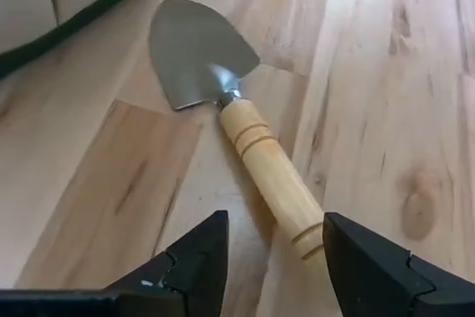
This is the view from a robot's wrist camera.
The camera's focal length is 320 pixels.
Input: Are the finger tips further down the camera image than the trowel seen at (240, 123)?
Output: yes
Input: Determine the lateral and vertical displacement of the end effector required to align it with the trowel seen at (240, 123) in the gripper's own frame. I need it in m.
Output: left 0.013 meters and up 0.028 meters
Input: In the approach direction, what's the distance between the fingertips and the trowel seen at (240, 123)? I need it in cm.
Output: 4.8 centimeters
